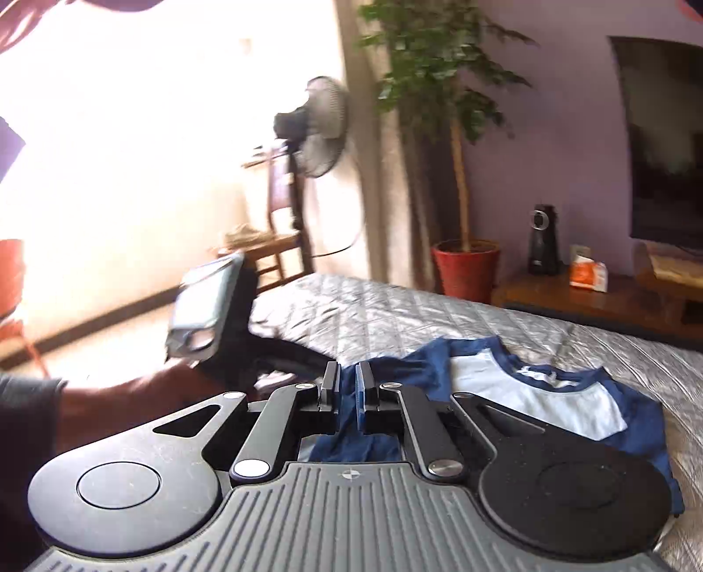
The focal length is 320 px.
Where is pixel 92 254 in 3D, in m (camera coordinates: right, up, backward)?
(-1.602, 0.263, -1.574)

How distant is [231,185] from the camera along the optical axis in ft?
6.925

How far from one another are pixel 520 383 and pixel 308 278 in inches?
22.00

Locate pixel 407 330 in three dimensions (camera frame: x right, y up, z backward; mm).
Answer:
(85, -50, -484)

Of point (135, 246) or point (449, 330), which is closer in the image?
point (449, 330)

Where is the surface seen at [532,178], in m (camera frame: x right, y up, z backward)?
(0.691, 0.445, -1.045)

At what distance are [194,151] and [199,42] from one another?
84.2 centimetres

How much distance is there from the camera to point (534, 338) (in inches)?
15.72

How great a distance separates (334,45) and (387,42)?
0.764 feet

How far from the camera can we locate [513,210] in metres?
1.150

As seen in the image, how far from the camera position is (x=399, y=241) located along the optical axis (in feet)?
4.143

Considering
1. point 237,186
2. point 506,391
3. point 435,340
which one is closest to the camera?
point 506,391

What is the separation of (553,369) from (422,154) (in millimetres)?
1087

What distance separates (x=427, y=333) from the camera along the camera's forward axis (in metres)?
0.468

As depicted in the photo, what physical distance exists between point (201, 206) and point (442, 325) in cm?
205.0

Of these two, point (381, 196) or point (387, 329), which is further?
point (381, 196)

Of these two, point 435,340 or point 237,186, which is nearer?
point 435,340

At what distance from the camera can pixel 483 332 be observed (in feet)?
1.450

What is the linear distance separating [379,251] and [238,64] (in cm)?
182.6

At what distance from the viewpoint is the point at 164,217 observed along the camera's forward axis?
1.896m

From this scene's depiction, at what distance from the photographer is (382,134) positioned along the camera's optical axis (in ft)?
3.796

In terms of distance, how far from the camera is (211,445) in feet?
0.209

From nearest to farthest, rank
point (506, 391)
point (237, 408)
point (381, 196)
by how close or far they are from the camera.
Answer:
1. point (237, 408)
2. point (506, 391)
3. point (381, 196)
